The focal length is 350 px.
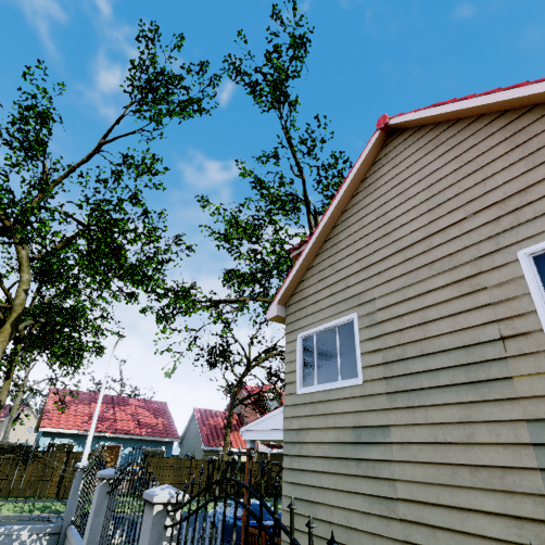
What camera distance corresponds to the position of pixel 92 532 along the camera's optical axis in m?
6.27

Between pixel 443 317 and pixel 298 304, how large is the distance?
400 cm

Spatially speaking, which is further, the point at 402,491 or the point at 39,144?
the point at 39,144

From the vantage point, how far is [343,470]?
251 inches

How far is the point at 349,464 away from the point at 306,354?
249 cm

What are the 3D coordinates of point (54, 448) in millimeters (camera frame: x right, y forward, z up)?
(-15898, 25090, -12832)

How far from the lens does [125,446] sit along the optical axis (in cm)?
2766

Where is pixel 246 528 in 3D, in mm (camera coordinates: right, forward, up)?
(-208, 2814, -2023)

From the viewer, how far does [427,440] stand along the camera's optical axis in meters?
5.27

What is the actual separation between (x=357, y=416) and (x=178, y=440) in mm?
27472

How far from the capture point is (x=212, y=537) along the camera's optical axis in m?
3.19

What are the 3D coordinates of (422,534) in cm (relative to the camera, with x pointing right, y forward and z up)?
(205, 497, -359)

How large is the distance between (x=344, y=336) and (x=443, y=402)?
2436 millimetres

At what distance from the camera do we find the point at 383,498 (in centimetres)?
560

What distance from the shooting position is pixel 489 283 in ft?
16.9

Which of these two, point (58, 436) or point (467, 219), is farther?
point (58, 436)

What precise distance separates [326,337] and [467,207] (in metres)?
3.81

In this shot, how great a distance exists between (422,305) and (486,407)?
1.75m

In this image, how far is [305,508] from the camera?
687cm

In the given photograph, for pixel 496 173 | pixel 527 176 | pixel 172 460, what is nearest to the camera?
pixel 527 176

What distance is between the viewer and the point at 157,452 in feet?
94.7

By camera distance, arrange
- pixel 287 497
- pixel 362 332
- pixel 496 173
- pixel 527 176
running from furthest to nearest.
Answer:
pixel 287 497
pixel 362 332
pixel 496 173
pixel 527 176

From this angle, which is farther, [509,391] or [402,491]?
[402,491]
